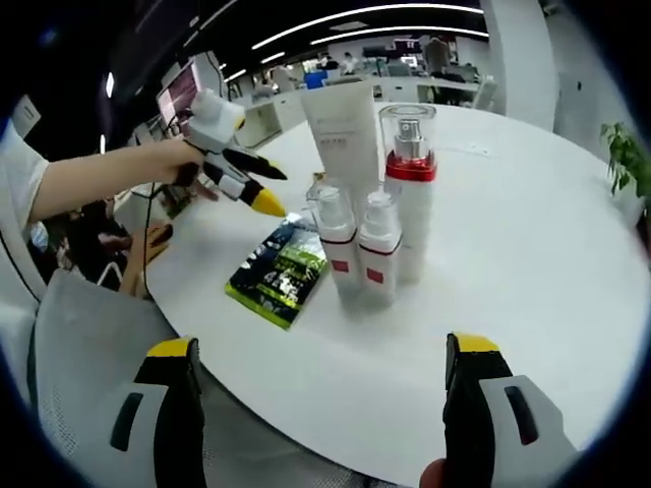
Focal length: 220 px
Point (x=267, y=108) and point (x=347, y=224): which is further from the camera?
Point (x=267, y=108), it's more distant.
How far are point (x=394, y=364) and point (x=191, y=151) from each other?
About 33.1 centimetres.
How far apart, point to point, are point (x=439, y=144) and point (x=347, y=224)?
Somewhere around 44.4 centimetres.
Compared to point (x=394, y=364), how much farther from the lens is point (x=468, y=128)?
I'd say 32.5 centimetres.
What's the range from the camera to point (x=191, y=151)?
About 22.4 centimetres from the camera.
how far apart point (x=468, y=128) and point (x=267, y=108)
Just about 344.1 centimetres.
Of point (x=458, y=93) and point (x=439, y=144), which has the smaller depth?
Point (x=439, y=144) sits closer.
